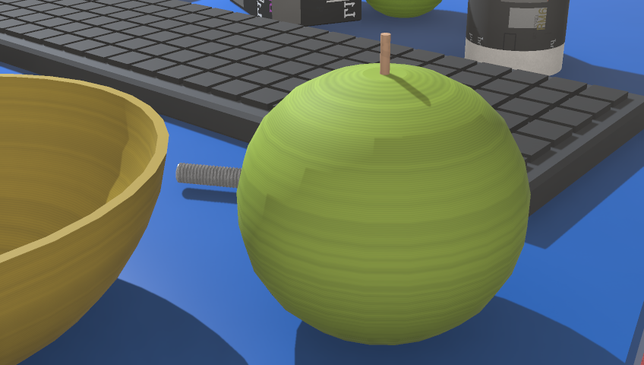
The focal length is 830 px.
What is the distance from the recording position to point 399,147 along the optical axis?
0.190 metres

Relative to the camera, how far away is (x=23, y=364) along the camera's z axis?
0.726 feet

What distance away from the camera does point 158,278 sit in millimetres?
260

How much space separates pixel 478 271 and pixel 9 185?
0.163 m

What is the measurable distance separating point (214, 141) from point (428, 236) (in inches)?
7.52

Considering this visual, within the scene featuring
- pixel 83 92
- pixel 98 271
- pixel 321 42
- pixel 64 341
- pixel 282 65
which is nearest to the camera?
pixel 98 271

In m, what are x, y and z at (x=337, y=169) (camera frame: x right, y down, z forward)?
(0.004, -0.003, 0.191)

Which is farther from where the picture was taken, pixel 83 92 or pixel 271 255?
pixel 83 92

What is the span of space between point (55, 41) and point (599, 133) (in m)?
0.288

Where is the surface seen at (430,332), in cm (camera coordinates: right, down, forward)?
(2.7, 3.7, 20.8)

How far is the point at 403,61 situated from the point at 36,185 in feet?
0.659

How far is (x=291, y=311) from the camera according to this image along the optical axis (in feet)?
0.708

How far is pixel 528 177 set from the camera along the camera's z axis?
0.293 meters

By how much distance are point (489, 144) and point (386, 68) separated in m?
0.033

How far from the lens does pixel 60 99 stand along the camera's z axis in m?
0.273

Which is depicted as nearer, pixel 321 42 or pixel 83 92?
pixel 83 92

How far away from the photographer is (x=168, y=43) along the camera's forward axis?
44.6cm

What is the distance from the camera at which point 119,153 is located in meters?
0.258

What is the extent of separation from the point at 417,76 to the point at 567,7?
0.258m

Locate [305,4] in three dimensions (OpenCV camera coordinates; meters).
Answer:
(-0.011, -0.114, 0.537)

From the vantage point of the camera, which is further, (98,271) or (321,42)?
(321,42)

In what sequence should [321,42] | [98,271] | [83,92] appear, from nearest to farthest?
[98,271] < [83,92] < [321,42]

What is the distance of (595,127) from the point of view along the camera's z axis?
336mm
